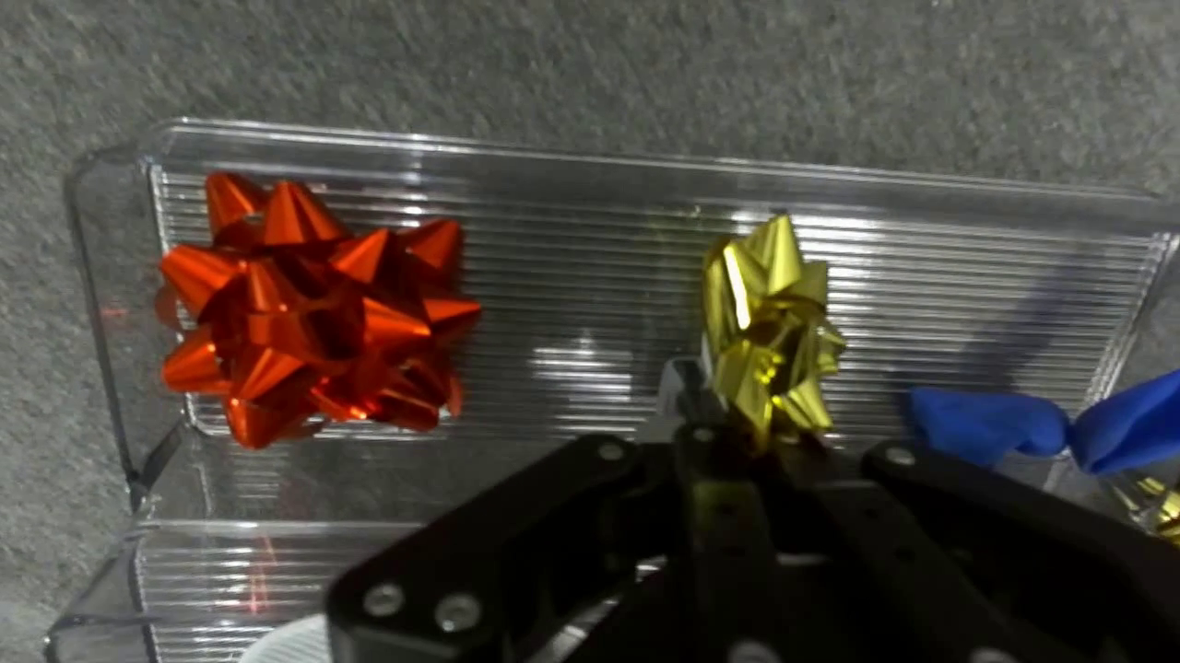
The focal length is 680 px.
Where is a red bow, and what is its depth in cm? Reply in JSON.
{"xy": [309, 322], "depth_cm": 13.8}
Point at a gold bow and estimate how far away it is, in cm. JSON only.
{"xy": [770, 332], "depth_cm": 13.4}
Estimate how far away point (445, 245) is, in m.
0.15
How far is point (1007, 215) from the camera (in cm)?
17.4
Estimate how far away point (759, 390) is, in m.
0.13
